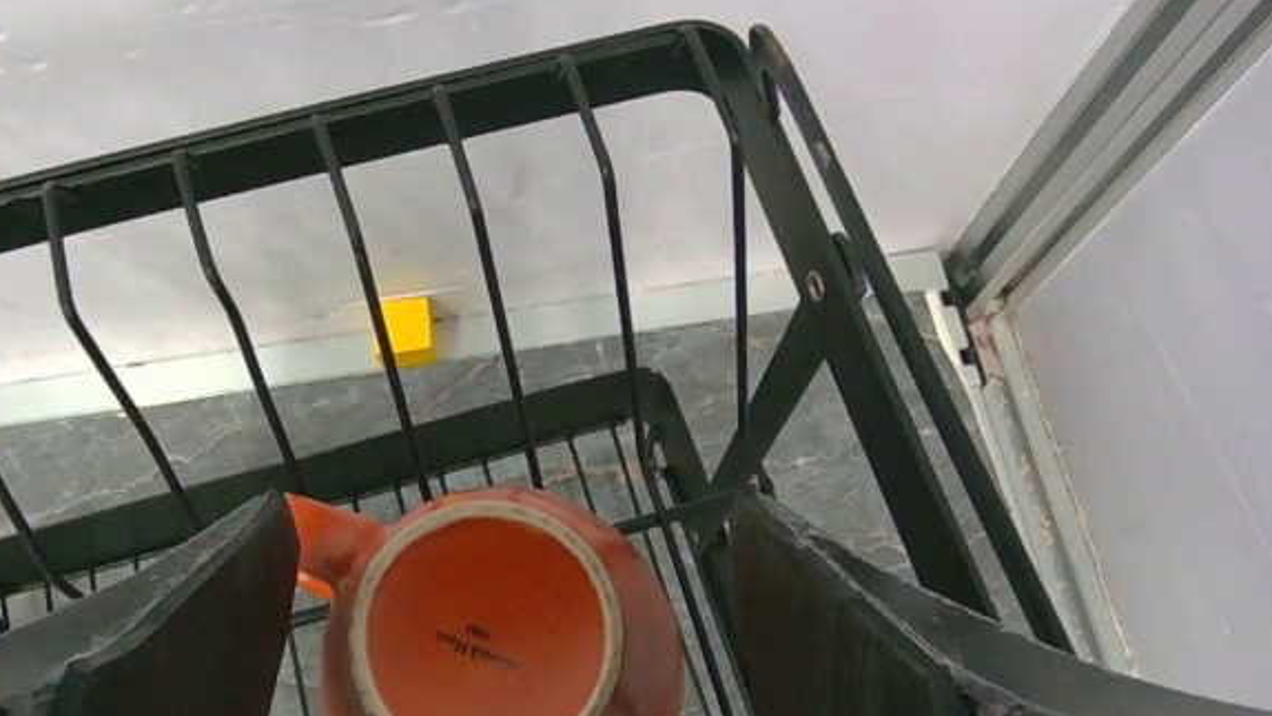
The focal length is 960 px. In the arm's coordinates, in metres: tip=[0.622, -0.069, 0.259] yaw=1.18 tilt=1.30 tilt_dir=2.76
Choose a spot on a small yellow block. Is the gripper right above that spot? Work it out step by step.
Small yellow block: pixel (417, 338)
Where the gripper would land: (510, 514)
Gap right in the picture ≈ -0.050 m
Gap up in the picture ≈ 0.150 m
Picture right, in the arm's axes = (cos(yaw), sin(yaw)) = (cos(1.18), sin(1.18)) = (0.381, 0.925)
Picture up, in the arm's axes = (-sin(yaw), cos(yaw)) = (-0.925, 0.381)
Move = gap right × picture right + gap up × picture up = -0.050 × (0.381, 0.925) + 0.150 × (-0.925, 0.381) = (-0.158, 0.011) m
Goal = tip + move = (0.622, -0.069) + (-0.158, 0.011) = (0.464, -0.058) m
Distance to move = √((-0.158)² + 0.011²) = 0.158 m
Lined up (within 0.02 m)? 0.158 ≥ 0.02, so no
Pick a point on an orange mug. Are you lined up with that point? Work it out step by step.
Orange mug: pixel (501, 637)
Where the gripper would land: (510, 514)
Gap right in the picture ≈ 0.000 m
Gap up in the picture ≈ -0.021 m
Picture right, in the arm's axes = (cos(yaw), sin(yaw)) = (cos(1.18), sin(1.18)) = (0.381, 0.925)
Picture up, in the arm's axes = (-sin(yaw), cos(yaw)) = (-0.925, 0.381)
Move = gap right × picture right + gap up × picture up = 0.000 × (0.381, 0.925) + (-0.021) × (-0.925, 0.381) = (0.019, -0.008) m
Goal = tip + move = (0.622, -0.069) + (0.019, -0.008) = (0.641, -0.077) m
Distance to move = √(0.019² + (-0.008)²) = 0.021 m
Lined up (within 0.02 m)? 0.021 ≥ 0.02, so no
